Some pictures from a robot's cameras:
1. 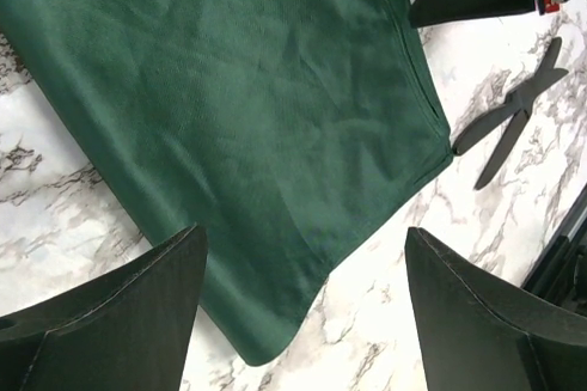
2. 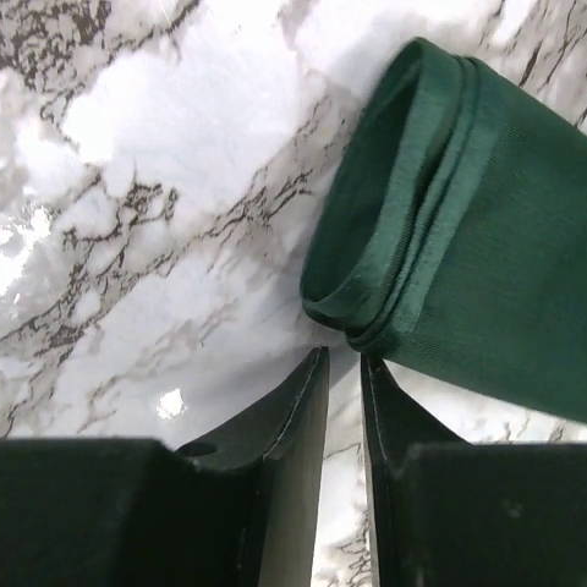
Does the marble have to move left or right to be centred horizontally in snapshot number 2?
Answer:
right
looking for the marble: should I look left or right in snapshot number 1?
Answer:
left
